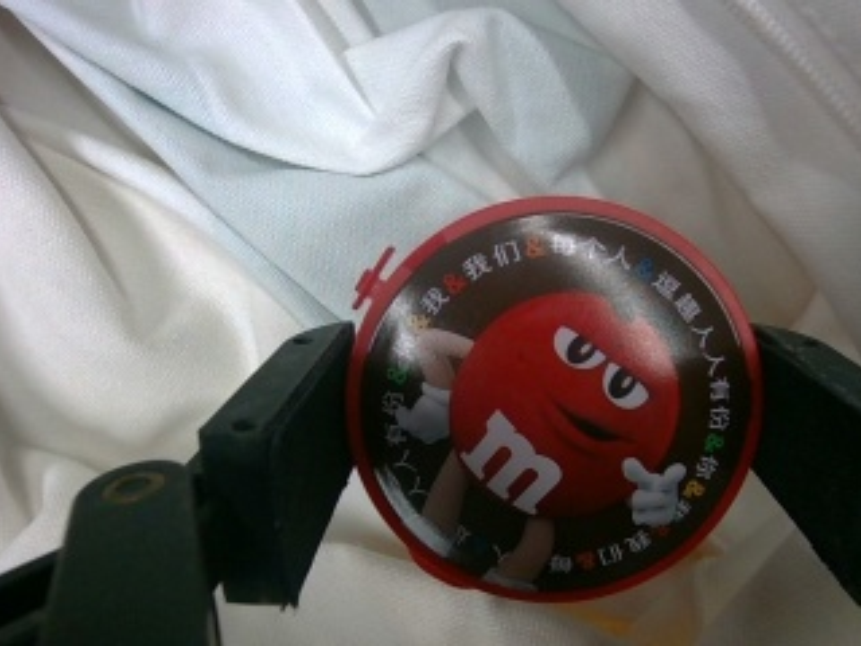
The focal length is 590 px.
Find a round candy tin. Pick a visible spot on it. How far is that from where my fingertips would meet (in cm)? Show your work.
Where the fingertips would meet: pixel (543, 356), depth ≈ 11.2 cm
Round candy tin: pixel (555, 399), depth ≈ 7.6 cm
Forward = object depth - fingertip depth = 7.6 - 11.2 = -3.6 cm
Right of the fingertips ≈ -0.1 cm
Down from the fingertips ≈ 0.3 cm
Straight-line distance = √(forward² + right² + down²) = √((-3.6)² + (-0.1)² + 0.3²) = 3.6 cm
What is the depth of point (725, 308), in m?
0.077
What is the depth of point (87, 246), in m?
0.142
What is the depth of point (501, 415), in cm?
7.6
